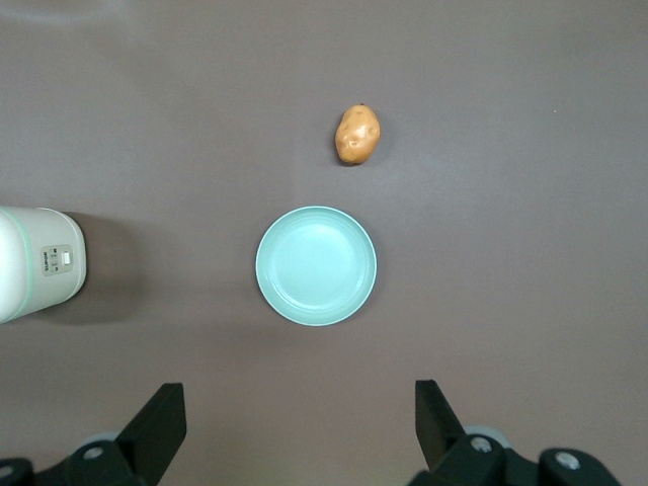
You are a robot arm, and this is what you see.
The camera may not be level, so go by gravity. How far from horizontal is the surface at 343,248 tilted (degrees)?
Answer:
around 4 deg
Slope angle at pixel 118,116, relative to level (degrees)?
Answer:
around 0 deg
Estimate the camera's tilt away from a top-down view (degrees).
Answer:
around 4 deg
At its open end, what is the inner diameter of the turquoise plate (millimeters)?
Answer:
around 183mm
